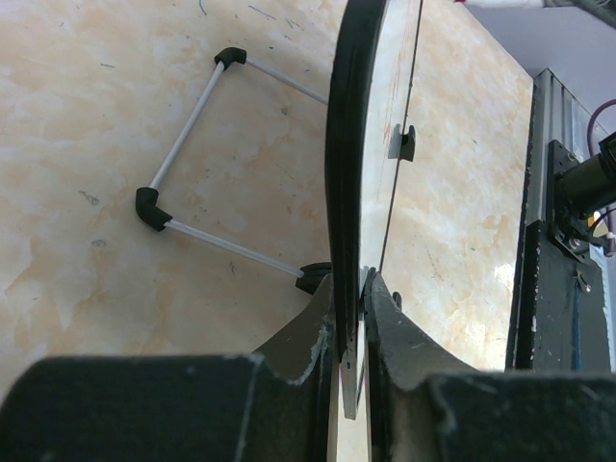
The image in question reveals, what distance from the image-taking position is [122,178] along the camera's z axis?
240mm

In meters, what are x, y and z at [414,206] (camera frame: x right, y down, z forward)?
(0.093, -0.021, 0.355)

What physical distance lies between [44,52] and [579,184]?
525mm

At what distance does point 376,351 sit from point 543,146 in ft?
1.836

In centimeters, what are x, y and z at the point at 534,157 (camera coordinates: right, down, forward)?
(30.0, -9.8, 52.1)

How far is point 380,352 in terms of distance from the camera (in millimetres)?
84

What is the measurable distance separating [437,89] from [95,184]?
0.373 meters

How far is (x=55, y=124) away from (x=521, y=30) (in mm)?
697

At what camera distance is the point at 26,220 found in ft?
0.686

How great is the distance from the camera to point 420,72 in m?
0.458

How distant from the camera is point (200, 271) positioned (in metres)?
0.239

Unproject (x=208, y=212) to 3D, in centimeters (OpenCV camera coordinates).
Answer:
(-5.9, -1.1, 25.7)

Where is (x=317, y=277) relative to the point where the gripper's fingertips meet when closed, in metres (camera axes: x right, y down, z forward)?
(-0.009, 0.011, 0.120)

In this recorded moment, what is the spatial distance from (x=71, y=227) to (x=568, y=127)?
680mm

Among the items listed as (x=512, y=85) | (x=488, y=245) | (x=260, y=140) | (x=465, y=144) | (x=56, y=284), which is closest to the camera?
(x=56, y=284)

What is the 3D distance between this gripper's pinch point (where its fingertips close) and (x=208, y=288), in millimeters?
114

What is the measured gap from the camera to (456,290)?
0.338 m

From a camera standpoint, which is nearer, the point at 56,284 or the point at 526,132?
the point at 56,284

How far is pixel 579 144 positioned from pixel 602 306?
0.964 ft

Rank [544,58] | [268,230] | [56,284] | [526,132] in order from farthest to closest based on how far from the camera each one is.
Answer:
1. [544,58]
2. [526,132]
3. [268,230]
4. [56,284]

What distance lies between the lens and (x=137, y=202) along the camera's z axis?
23.5 cm

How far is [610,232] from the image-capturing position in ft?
1.730

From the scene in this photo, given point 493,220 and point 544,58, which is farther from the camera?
point 544,58

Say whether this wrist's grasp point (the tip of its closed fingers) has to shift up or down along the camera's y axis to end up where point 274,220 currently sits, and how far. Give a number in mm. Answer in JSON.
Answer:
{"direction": "up", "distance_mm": 26}

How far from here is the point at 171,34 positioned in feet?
0.985

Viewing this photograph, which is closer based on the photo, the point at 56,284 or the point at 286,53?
the point at 56,284

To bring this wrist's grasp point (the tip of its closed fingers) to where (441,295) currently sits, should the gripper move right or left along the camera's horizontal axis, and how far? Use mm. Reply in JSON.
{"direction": "right", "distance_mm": 92}
